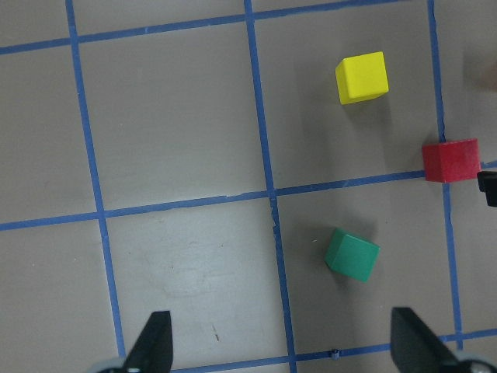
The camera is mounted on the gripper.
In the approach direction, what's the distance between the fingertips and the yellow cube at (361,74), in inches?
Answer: 12.0 in
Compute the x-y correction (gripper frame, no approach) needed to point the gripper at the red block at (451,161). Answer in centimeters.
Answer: right by 23.6 cm, then up by 5.8 cm
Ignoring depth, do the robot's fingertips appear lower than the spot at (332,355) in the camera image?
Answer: no
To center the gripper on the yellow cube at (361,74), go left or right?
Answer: right
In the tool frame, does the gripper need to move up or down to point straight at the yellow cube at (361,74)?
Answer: up
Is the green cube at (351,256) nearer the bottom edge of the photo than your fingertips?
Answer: no
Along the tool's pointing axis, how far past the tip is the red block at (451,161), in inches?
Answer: 11.8 in
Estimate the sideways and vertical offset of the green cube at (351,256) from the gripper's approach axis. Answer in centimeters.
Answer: right by 11.3 cm, then down by 6.2 cm
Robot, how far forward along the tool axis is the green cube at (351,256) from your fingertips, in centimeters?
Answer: 29.1 cm
